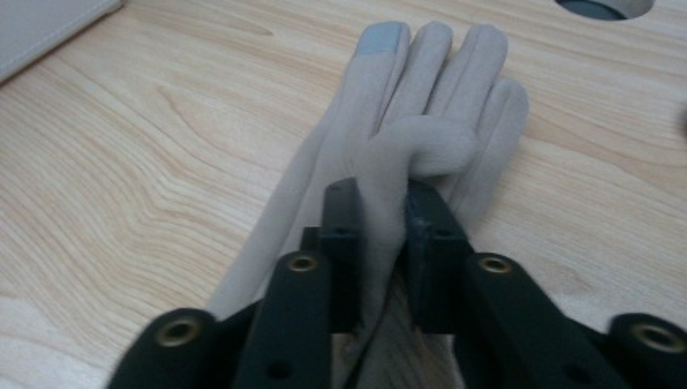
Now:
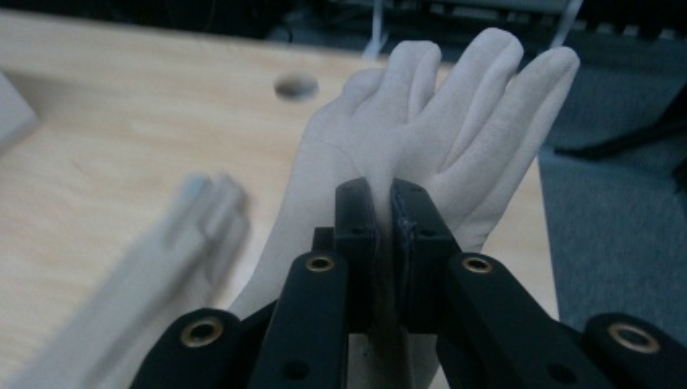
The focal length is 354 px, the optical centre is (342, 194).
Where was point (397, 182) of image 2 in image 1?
moved
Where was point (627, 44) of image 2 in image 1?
out of view
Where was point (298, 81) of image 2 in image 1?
out of view
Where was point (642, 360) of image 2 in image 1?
on the gripper
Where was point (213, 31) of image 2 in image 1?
out of view
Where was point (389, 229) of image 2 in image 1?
moved
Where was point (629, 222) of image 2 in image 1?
out of view
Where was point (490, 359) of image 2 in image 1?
on the gripper
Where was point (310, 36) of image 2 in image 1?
out of view
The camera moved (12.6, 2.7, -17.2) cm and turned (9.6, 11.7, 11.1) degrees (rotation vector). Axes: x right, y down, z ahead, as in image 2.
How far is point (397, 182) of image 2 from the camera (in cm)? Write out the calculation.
In image 1: it moved, so can't triangulate
Estimated depth ~ 10.4 cm
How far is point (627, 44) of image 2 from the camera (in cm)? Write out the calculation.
In image 1: out of view, so can't triangulate
Estimated depth ~ 170.3 cm
